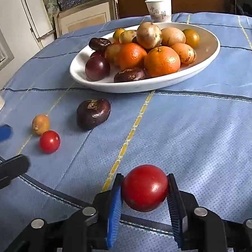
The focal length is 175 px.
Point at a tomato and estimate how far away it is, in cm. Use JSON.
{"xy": [145, 187], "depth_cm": 10.1}
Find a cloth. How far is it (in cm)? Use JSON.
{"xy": [215, 134], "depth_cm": 17.0}
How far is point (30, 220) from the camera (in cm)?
14.0
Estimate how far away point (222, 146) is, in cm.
16.0
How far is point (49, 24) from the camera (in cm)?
122.4
